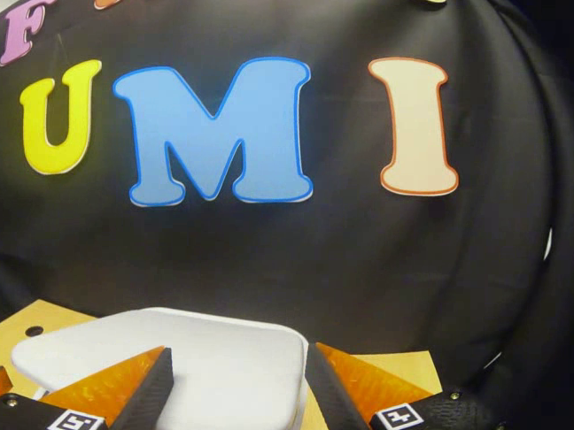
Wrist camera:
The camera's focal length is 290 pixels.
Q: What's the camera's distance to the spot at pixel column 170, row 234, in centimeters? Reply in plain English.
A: The spot at pixel column 170, row 234 sits 58.2 centimeters from the camera.
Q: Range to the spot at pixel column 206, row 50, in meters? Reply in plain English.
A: Seen from the camera, the spot at pixel column 206, row 50 lies at a depth of 0.484 meters.
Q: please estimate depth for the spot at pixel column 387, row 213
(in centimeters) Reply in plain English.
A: The camera sees the spot at pixel column 387, row 213 at a depth of 58.8 centimeters.
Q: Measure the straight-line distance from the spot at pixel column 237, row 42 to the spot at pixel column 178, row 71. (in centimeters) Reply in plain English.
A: The estimated distance from the spot at pixel column 178, row 71 to the spot at pixel column 237, row 42 is 14.2 centimeters.
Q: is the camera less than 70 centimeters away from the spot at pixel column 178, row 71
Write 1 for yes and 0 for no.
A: 1
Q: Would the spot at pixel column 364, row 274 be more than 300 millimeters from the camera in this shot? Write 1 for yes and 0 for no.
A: 1
